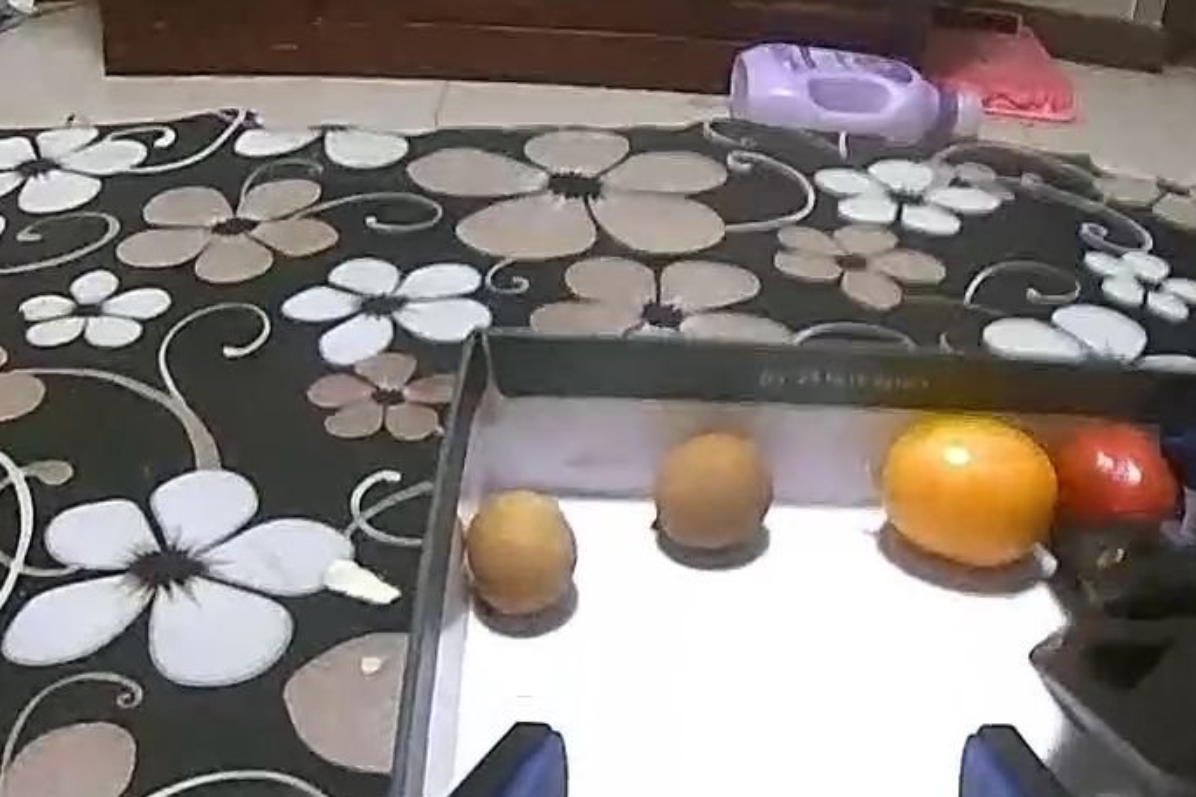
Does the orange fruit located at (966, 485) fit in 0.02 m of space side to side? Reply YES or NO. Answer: NO.
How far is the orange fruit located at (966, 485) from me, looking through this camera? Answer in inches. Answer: 10.6 in.
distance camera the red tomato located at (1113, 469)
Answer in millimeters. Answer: 278 mm.
